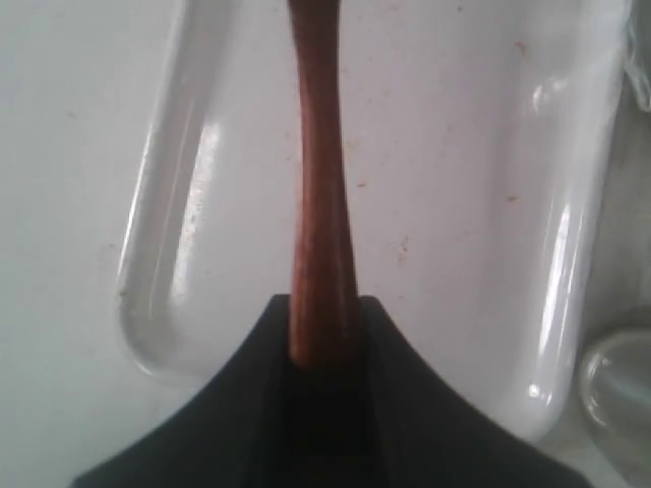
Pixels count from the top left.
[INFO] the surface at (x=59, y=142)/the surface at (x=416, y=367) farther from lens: The surface at (x=59, y=142)
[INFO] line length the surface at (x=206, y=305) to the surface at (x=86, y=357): 61 mm
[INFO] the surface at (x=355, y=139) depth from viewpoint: 235 mm
